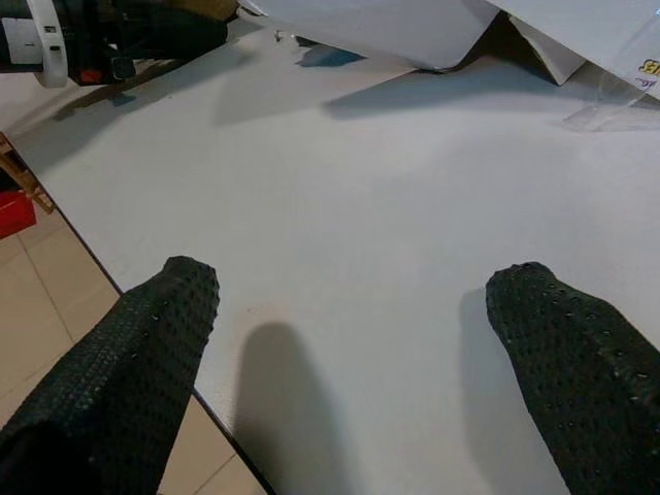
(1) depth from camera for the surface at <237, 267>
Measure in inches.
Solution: Roughly 5.2 inches.
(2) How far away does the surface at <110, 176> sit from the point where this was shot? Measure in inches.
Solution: Roughly 7.3 inches.
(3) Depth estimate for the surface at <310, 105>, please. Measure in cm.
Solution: Roughly 18.7 centimetres.
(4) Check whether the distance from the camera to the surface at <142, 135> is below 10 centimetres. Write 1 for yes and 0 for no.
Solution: 0
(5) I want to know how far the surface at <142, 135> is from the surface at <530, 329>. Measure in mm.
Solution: Roughly 194 millimetres.
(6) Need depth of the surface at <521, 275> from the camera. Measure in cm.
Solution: Roughly 8.5 centimetres.
